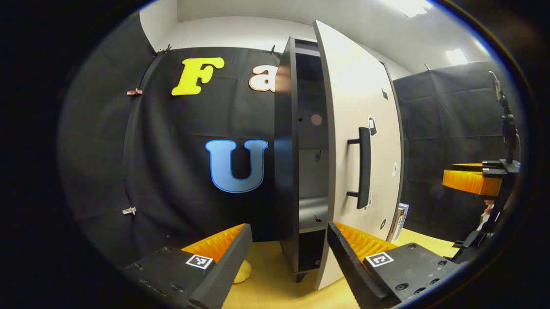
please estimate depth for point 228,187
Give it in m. approx. 0.755 meters
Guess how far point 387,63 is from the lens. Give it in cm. approx. 147.6 centimeters
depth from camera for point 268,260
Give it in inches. approx. 22.5 inches
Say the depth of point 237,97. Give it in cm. approx. 77.6 centimeters
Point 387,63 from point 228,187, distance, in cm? approx. 269.0 centimeters
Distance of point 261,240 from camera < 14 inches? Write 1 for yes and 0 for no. 0
